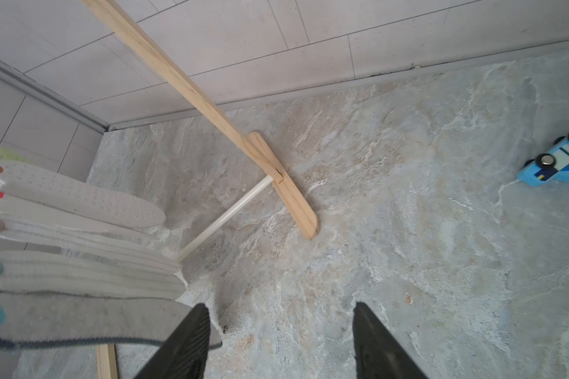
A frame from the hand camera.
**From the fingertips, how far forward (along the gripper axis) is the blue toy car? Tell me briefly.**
The blue toy car is 17.8 centimeters ahead.

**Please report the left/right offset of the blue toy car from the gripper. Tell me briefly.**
Maybe 31.0 centimeters right.

